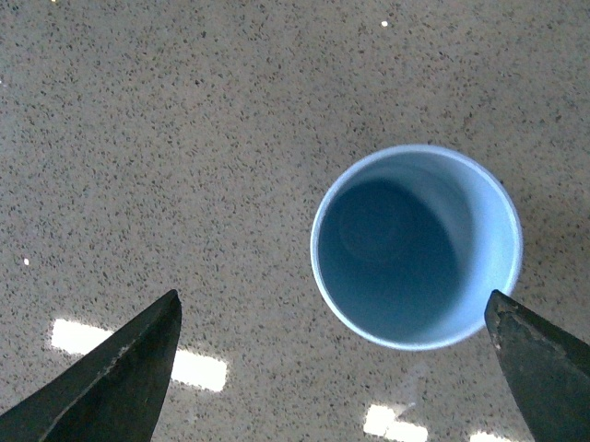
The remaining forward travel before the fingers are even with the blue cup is 124 mm.
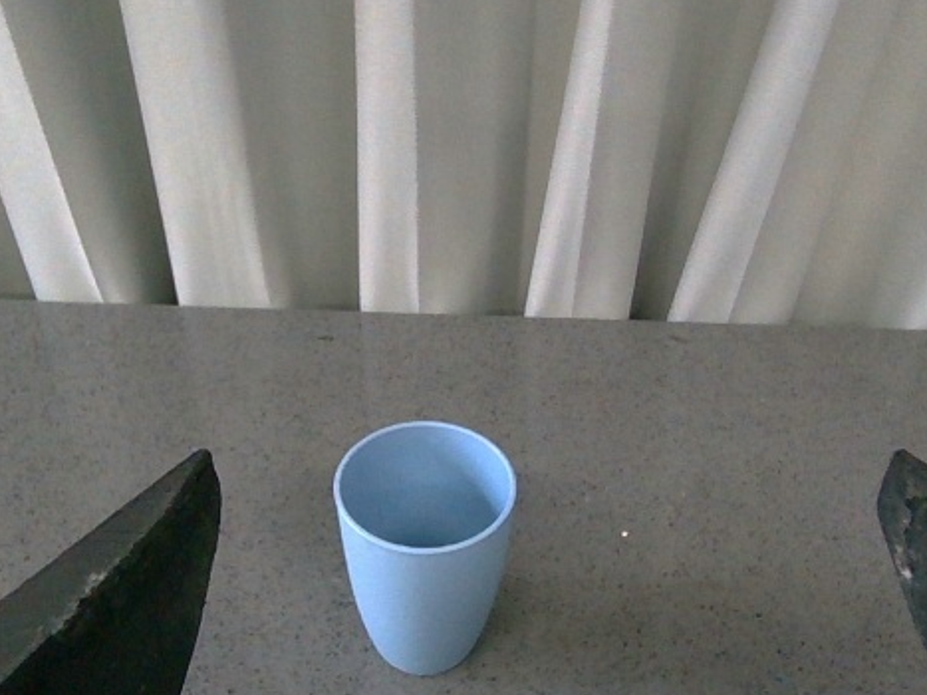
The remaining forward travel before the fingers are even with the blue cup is 219 mm.
